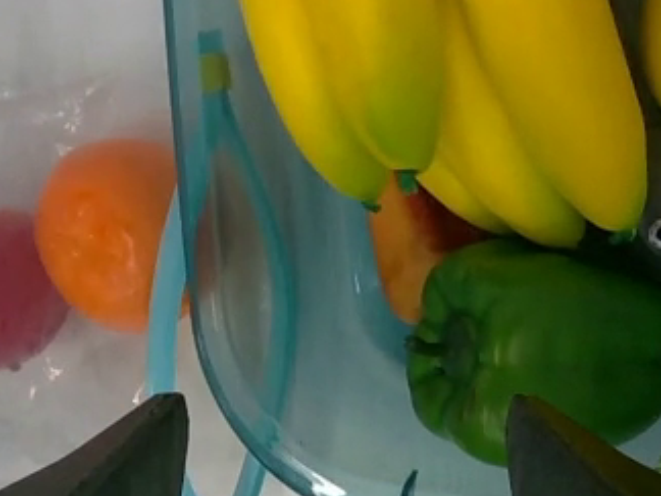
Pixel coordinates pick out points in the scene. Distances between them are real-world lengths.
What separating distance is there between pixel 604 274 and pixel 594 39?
8.3 cm

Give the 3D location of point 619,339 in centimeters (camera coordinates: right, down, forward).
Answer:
(9.3, 3.0, 25.3)

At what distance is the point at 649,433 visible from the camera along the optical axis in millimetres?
267

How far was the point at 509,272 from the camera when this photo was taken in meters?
0.255

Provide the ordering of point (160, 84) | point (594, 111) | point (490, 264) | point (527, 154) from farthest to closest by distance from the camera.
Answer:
point (160, 84) → point (490, 264) → point (527, 154) → point (594, 111)

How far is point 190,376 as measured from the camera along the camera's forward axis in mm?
383

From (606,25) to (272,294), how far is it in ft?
0.507

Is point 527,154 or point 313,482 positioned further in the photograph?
point 313,482

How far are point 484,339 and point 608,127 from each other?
7.3 cm

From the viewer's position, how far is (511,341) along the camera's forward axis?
0.793 ft

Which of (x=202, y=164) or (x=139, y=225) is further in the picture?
(x=139, y=225)

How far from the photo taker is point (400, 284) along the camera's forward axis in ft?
1.035

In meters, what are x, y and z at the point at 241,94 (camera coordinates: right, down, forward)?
(-0.032, -0.056, 0.301)

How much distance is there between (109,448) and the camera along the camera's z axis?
0.371 ft

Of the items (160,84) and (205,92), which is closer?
(205,92)

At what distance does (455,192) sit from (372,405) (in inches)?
3.56

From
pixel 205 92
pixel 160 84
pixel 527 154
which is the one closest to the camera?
pixel 527 154

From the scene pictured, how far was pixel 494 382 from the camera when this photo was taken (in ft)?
0.794

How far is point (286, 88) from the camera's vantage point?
0.240 meters

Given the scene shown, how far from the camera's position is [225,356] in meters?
0.283

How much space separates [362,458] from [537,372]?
73 millimetres

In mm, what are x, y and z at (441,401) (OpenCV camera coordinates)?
(38, 52, 269)

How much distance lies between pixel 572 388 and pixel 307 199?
0.151m
